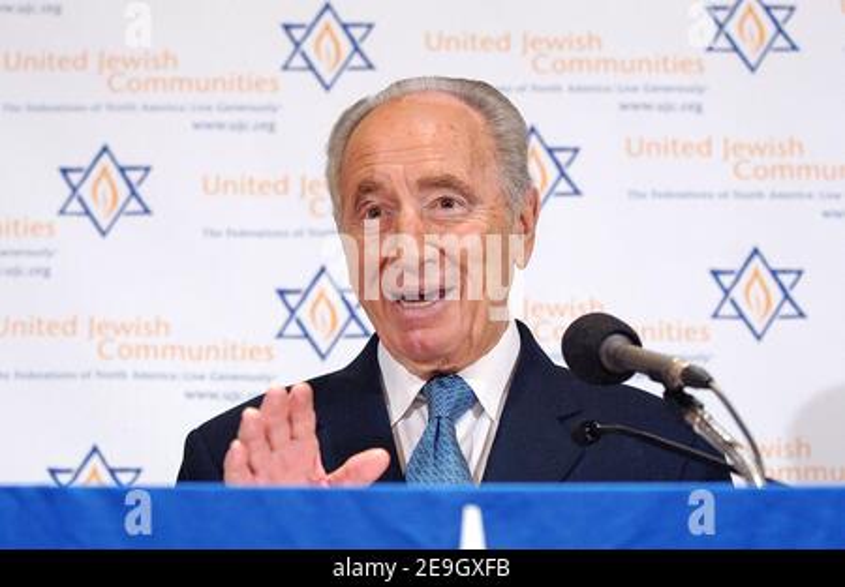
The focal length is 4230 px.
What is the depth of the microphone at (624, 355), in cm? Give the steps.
Edge pixels: (582, 315), (708, 389)
Actual size parallel to the image plane ~ 10.1 cm
Apparent size = sqrt((708 - 582)**2 + (389 - 315)**2) = 146 px
Distance from the camera = focal length * actual size / apparent size = 4230 * 10.1 / 146 = 292.6 cm
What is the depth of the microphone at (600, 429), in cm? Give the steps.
Edge pixels: (573, 433), (731, 464)
Actual size parallel to the image plane ~ 11.0 cm
Apparent size = sqrt((731 - 573)**2 + (464 - 433)**2) = 161 px
Distance from the camera = focal length * actual size / apparent size = 4230 * 11.0 / 161 = 289.0 cm
